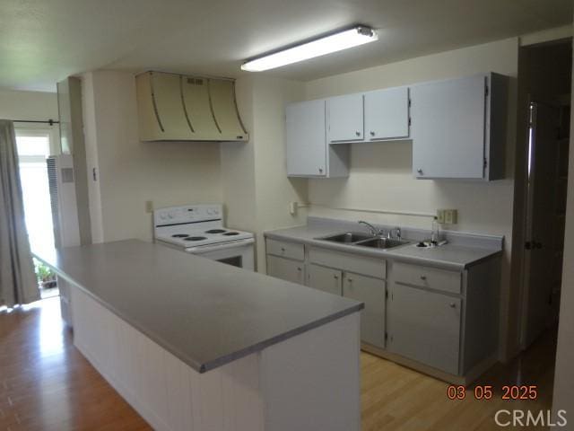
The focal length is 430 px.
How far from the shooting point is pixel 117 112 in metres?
3.75

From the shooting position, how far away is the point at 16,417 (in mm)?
2721

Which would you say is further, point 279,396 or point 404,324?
point 404,324

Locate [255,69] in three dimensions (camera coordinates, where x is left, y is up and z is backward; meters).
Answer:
(0.26, 1.19, -3.48)

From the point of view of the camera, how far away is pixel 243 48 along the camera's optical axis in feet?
9.98

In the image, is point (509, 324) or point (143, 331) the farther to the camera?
point (509, 324)

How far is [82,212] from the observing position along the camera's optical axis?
12.8 ft

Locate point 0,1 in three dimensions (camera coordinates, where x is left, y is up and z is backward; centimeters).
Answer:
(136, 101, -202)

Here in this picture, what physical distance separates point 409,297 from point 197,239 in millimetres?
1915

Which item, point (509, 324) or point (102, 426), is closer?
point (102, 426)

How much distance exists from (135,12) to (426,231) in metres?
2.62

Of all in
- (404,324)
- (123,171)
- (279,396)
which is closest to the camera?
(279,396)

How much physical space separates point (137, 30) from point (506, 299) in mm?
3090

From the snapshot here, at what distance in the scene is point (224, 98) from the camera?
410 centimetres

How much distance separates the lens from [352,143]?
381 centimetres

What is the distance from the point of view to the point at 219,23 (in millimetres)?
2469

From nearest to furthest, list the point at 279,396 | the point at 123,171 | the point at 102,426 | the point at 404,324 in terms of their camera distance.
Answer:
the point at 279,396
the point at 102,426
the point at 404,324
the point at 123,171

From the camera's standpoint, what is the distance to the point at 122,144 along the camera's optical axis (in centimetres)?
381

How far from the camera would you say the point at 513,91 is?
2.98 m

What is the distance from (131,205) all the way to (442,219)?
2.72m

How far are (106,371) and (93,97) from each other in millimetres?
2216

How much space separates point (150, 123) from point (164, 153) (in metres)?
0.45

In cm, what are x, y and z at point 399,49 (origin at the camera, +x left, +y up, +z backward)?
(-83, 123, -317)
